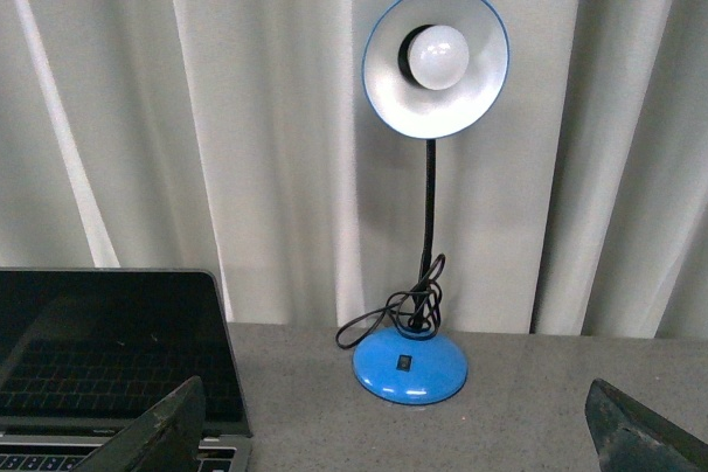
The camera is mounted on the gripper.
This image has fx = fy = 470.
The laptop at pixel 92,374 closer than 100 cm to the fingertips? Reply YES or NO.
YES.
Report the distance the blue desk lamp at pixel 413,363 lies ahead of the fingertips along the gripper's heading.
33.9 cm.
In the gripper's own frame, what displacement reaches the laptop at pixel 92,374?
Left by 24.1 cm, down by 20.9 cm and forward by 24.6 cm.
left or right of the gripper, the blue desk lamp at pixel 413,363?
Right.
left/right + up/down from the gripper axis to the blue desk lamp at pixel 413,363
Right by 6.4 cm and down by 27.2 cm.
